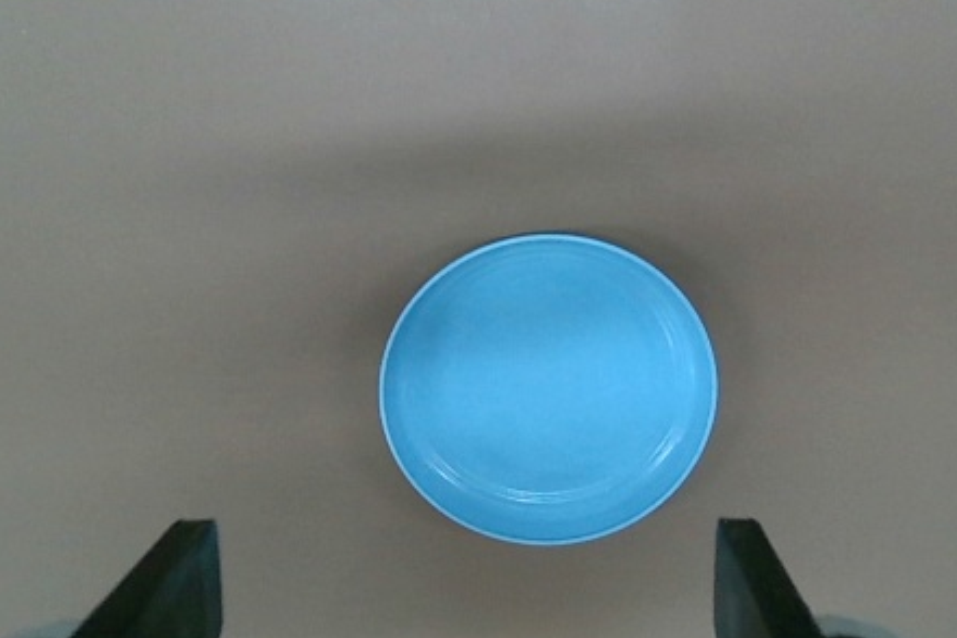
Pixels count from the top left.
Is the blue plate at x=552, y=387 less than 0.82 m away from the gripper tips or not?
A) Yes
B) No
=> A)
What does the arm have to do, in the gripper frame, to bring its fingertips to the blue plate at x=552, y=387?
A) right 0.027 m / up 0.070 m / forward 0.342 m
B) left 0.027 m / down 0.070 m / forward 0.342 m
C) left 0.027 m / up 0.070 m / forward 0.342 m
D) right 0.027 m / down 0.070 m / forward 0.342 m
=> D)
